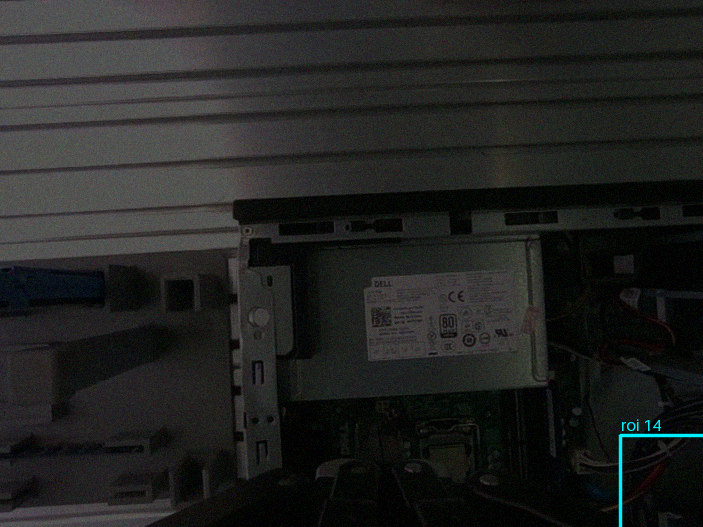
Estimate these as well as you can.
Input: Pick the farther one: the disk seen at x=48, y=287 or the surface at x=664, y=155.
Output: surface at x=664, y=155
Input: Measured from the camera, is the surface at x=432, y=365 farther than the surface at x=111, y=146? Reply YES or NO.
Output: NO
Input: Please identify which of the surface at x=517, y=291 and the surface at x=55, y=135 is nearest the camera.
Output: surface at x=517, y=291
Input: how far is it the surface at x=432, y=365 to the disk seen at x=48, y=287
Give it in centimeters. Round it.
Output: 24
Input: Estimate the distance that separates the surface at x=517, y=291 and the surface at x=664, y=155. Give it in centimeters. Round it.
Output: 28
